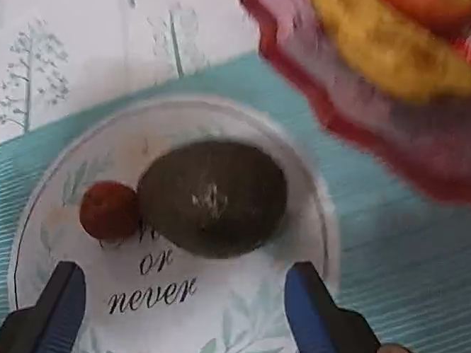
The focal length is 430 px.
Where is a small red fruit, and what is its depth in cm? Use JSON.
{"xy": [109, 209], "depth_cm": 22.5}
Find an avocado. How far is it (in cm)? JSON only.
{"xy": [215, 198], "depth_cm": 18.0}
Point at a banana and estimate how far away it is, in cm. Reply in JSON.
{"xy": [382, 39], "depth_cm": 17.2}
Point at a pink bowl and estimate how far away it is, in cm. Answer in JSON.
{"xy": [452, 159], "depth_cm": 14.4}
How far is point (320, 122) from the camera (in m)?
0.154
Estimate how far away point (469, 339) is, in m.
0.153
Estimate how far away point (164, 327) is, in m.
0.213
